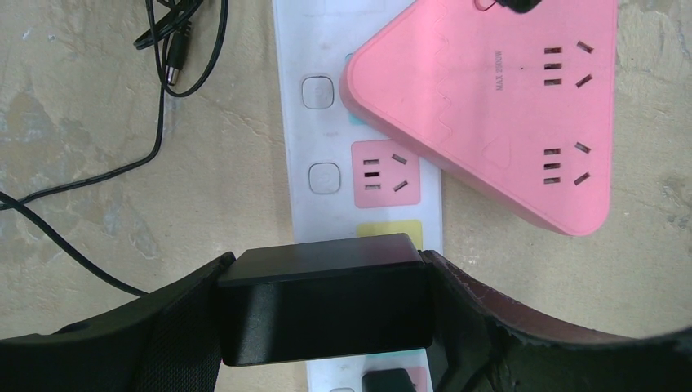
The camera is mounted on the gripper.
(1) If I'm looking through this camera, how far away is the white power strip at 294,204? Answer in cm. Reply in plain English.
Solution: Relative to the camera, the white power strip at 294,204 sits at a depth of 17.9 centimeters.
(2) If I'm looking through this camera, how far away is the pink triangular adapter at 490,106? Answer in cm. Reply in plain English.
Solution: Relative to the camera, the pink triangular adapter at 490,106 sits at a depth of 14.5 centimeters.
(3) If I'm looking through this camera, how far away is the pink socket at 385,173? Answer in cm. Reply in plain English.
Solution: Relative to the camera, the pink socket at 385,173 sits at a depth of 17.7 centimeters.
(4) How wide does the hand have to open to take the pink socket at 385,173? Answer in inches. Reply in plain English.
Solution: The span of the pink socket at 385,173 from edge to edge is 1.4 inches.
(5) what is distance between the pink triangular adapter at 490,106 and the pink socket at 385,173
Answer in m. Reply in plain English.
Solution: The straight-line distance between the pink triangular adapter at 490,106 and the pink socket at 385,173 is 0.057 meters.
